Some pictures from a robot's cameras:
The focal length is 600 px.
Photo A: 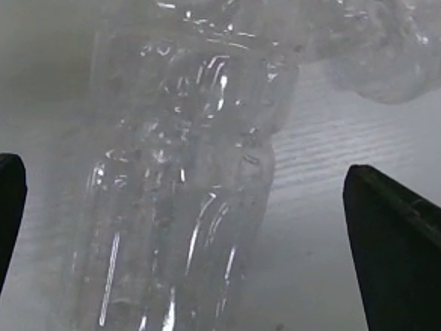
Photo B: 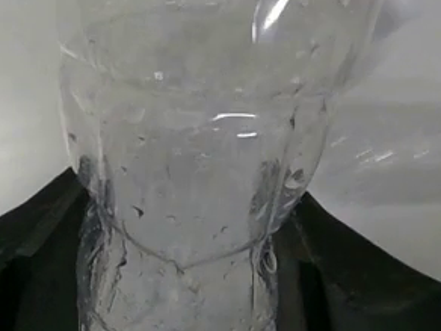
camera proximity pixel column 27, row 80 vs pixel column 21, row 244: Pixel column 21, row 244
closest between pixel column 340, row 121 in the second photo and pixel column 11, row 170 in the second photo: Pixel column 11, row 170 in the second photo
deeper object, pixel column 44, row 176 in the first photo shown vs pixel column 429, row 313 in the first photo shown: Pixel column 44, row 176 in the first photo shown
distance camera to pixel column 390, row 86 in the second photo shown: 0.410 m
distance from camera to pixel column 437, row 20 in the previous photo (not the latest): 0.205 m
